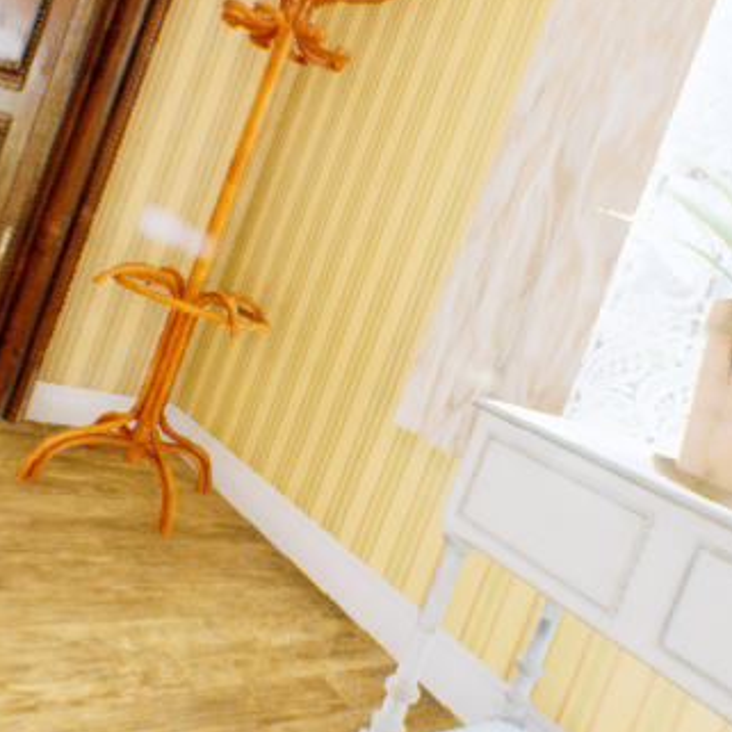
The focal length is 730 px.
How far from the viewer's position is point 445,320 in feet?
7.12

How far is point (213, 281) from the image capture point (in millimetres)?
3245

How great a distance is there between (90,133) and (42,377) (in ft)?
3.23

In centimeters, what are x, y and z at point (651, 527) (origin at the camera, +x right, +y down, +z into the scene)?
(43, 24, 114)

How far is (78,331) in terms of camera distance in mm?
2925

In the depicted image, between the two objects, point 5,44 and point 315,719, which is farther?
point 5,44

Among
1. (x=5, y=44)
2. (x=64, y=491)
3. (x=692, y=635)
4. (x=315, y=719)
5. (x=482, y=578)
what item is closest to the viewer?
(x=692, y=635)

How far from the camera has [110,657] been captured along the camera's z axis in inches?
66.3

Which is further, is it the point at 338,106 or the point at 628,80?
the point at 338,106

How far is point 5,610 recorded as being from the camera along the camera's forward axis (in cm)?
170

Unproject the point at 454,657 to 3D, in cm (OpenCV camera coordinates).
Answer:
(24, 79, 206)

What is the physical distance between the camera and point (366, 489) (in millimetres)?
2413

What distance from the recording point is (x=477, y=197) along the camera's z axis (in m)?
2.30

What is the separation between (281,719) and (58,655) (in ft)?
1.70

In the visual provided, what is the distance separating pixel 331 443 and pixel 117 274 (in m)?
0.92

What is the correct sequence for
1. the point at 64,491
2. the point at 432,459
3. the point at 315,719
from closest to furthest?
the point at 315,719 → the point at 432,459 → the point at 64,491

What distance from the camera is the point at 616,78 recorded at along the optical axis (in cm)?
188

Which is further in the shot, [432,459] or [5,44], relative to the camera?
[5,44]

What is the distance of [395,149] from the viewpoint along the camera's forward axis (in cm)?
261

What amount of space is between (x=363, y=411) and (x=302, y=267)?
2.31 ft

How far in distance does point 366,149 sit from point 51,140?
1193 mm

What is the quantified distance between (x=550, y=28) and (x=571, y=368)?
39.9 inches

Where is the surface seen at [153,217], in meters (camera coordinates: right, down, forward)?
(-0.88, -0.62, 2.96)
